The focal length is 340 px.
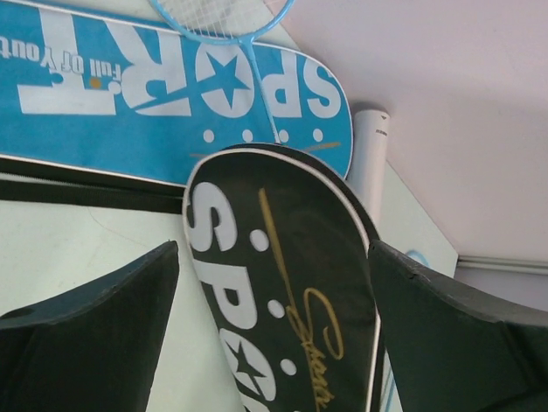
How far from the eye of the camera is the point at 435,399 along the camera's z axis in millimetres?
88

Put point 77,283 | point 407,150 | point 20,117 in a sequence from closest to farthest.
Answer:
1. point 20,117
2. point 77,283
3. point 407,150

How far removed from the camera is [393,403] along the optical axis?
0.711 meters

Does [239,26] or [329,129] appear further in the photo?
[329,129]

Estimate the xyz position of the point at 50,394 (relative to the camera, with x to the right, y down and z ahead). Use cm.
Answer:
(-4.5, 3.8, 6.8)

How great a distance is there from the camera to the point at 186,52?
0.417 metres

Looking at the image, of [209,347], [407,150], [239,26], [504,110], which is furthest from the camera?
[407,150]

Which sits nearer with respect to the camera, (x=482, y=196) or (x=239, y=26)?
(x=239, y=26)

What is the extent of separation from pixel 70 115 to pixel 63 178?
0.062 meters

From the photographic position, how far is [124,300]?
0.316ft

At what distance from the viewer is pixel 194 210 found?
0.348m

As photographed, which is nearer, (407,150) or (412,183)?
(407,150)

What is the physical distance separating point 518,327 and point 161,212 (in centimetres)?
38.5

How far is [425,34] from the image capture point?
1.532 ft

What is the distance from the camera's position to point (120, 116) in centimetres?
36.4

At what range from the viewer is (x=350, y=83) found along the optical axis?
1.953 feet

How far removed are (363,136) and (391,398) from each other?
1.786 feet

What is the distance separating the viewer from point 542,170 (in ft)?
1.911

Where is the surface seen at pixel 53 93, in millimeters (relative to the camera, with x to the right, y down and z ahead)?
(-209, -107, 324)

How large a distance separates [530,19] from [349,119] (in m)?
0.271

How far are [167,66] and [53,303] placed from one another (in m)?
0.375

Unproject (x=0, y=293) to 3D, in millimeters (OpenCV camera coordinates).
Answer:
(-245, 78, 304)
